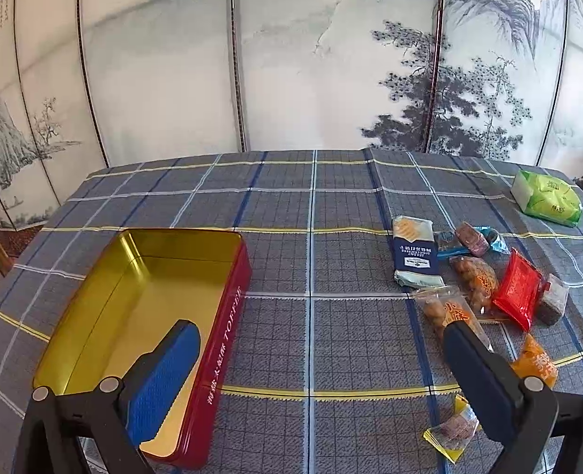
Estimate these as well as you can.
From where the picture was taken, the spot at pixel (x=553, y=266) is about 11.2 inches away.
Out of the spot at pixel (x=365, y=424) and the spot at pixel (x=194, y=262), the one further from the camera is the spot at pixel (x=194, y=262).
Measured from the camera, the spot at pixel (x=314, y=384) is 8.8 inches away.
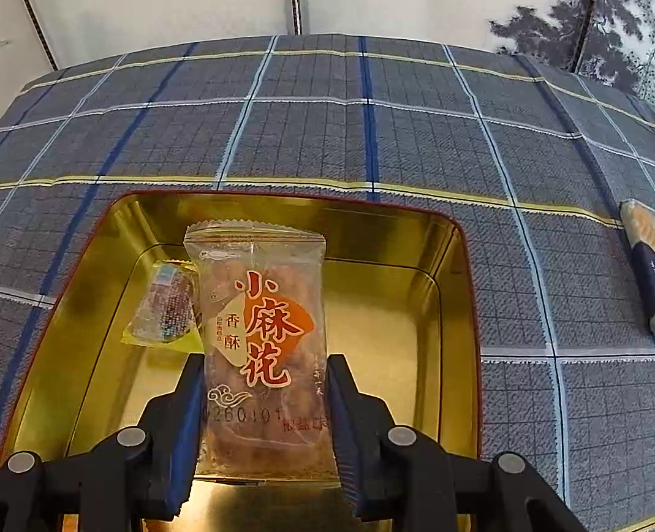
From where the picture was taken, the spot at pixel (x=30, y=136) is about 12.0 inches away.
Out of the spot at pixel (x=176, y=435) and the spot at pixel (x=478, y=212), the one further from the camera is the spot at pixel (x=478, y=212).
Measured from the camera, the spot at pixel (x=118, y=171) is 10.2 inches away.
